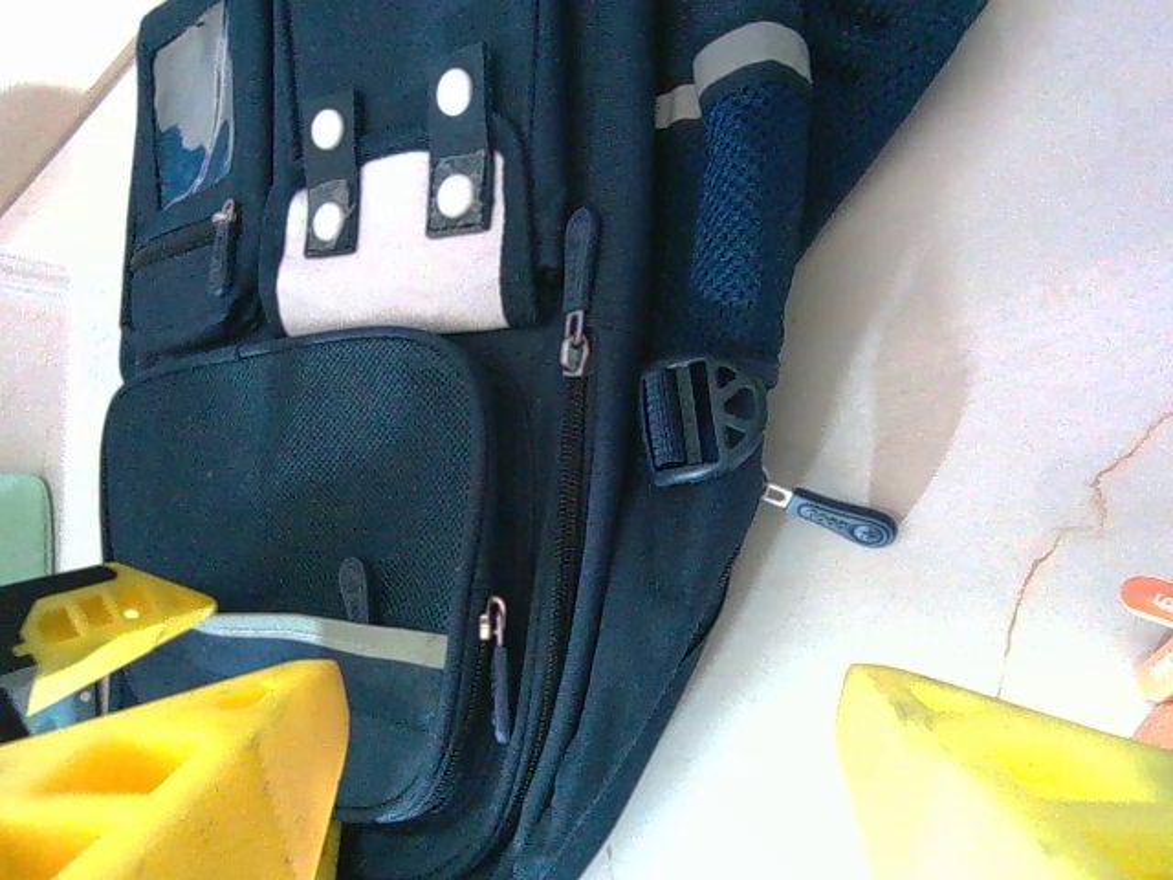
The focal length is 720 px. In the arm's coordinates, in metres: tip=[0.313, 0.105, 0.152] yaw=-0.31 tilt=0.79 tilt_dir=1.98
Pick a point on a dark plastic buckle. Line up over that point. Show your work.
Dark plastic buckle: at (702, 407)
Where the gripper would land: (858, 597)
Offset right in the image ≈ -0.026 m
Offset up in the image ≈ 0.052 m
Image right, in the arm's axes = (cos(yaw), sin(yaw)) = (cos(-0.31), sin(-0.31)) = (0.952, -0.305)
Image up, in the arm's axes = (-sin(yaw), cos(yaw)) = (0.305, 0.952)
Move = offset right × image right + offset up × image up = -0.026 × (0.952, -0.305) + 0.052 × (0.305, 0.952) = (-0.009, 0.057) m
Goal = tip + move = (0.313, 0.105) + (-0.009, 0.057) = (0.304, 0.162) m
Length of the move = √((-0.009)² + 0.057²) = 0.058 m
Lined up before moving (within 0.02 m)? 0.058 ≥ 0.02, so no
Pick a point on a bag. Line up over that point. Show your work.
Bag: at (462, 252)
Where the gripper would land: (858, 597)
Offset right in the image ≈ -0.103 m
Offset up in the image ≈ 0.107 m
Image right, in the arm's axes = (cos(yaw), sin(yaw)) = (cos(-0.31), sin(-0.31)) = (0.952, -0.305)
Image up, in the arm's axes = (-sin(yaw), cos(yaw)) = (0.305, 0.952)
Move = offset right × image right + offset up × image up = -0.103 × (0.952, -0.305) + 0.107 × (0.305, 0.952) = (-0.065, 0.133) m
Goal = tip + move = (0.313, 0.105) + (-0.065, 0.133) = (0.248, 0.238) m
Length of the move = √((-0.065)² + 0.133²) = 0.148 m
Lined up before moving (within 0.02 m)? 0.148 ≥ 0.02, so no
